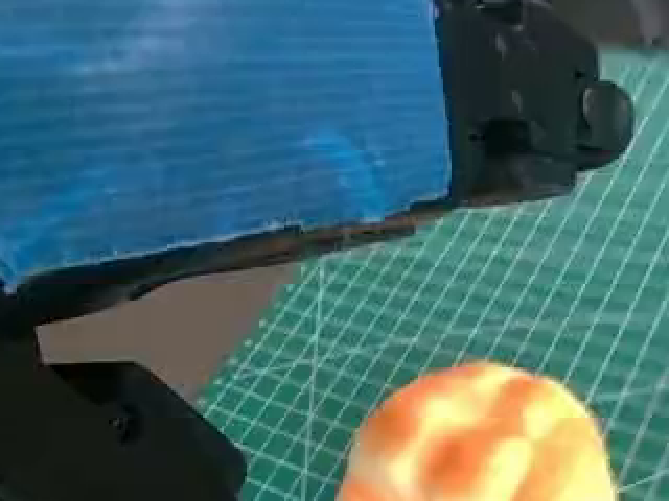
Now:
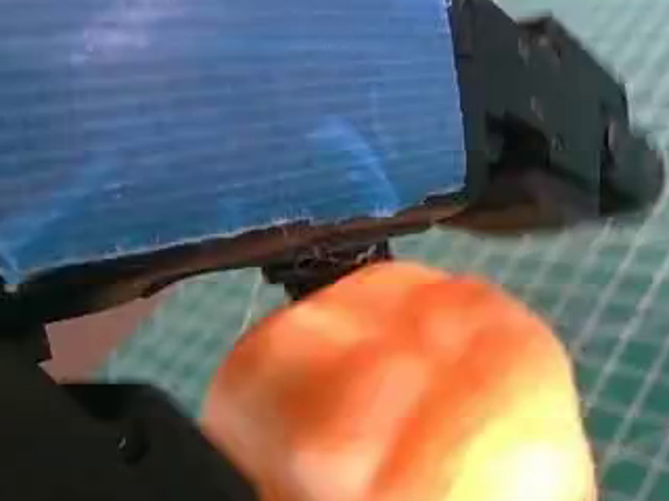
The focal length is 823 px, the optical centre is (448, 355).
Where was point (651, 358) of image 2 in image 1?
[639, 419]
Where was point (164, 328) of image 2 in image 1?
[238, 377]
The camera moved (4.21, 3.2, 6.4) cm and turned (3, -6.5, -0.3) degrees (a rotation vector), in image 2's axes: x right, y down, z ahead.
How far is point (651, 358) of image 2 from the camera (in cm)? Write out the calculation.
Same point in image 1: (639, 419)
Lens distortion: small
Corrected for the turn = (639, 419) rotated by (-3, 6.5, 0.3) degrees = (741, 467)
Disparity in y = 467 - 358 = 109 px
Pixels from centre = 467 - 355 = 112 px
Depth = (focal length * move down - pixels from centre * move ahead) / disparity = (823 * 3.2 - 112 * 6.4) / 109 = (2633.6 - 716.8) / 109 = 1916.8 / 109 = 17.6 cm
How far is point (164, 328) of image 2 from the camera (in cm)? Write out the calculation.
Same point in image 1: (238, 377)
Lens distortion: small
Corrected for the turn = (238, 377) rotated by (-3, 6.5, 0.3) degrees = (334, 418)
Disparity in x = 334 - 164 = 170 px
Pixels from centre = 334 - 448 = -114 px
Depth = (focal length * move right - pixels from centre * move ahead) / disparity = (823 * 4.21 - (-114) * 6.4) / 170 = (3464.83 - (-729.6)) / 170 = 4194.43 / 170 = 24.7 cm
